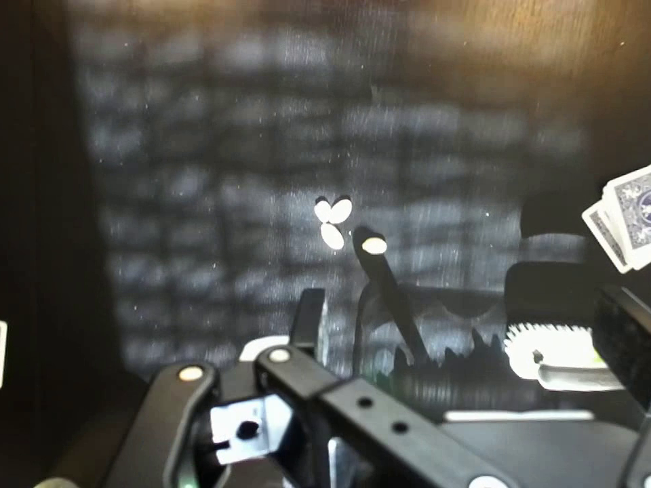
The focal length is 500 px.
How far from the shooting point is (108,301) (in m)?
0.454

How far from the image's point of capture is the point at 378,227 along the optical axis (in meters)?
0.410

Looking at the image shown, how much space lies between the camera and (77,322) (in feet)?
1.517

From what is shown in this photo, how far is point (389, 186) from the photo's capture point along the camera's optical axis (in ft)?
1.319

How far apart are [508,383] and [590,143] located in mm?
215

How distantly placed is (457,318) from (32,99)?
390 mm

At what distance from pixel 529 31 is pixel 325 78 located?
0.158m

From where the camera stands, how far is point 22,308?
46.6 centimetres

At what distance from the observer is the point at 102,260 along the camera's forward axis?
446 mm

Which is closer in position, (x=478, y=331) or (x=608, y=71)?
(x=608, y=71)

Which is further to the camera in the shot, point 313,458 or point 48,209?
point 48,209

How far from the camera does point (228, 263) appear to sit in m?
0.432

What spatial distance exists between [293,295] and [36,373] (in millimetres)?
252

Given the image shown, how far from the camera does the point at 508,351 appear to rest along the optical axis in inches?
16.52

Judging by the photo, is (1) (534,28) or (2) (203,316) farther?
(2) (203,316)

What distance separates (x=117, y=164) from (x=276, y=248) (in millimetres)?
145

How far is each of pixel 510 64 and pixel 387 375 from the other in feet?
0.907

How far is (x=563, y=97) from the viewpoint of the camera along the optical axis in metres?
0.371

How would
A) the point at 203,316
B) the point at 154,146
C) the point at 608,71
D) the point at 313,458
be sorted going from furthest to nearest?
the point at 203,316
the point at 154,146
the point at 608,71
the point at 313,458

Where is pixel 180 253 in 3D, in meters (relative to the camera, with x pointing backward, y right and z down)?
(-0.435, -0.122, 0.008)

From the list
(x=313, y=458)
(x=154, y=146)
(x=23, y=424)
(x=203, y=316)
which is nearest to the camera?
(x=313, y=458)

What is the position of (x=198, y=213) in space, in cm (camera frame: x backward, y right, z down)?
(-42.6, -10.5, -2.5)

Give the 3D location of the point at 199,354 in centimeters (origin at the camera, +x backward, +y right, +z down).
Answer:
(-45.4, -11.2, 9.9)
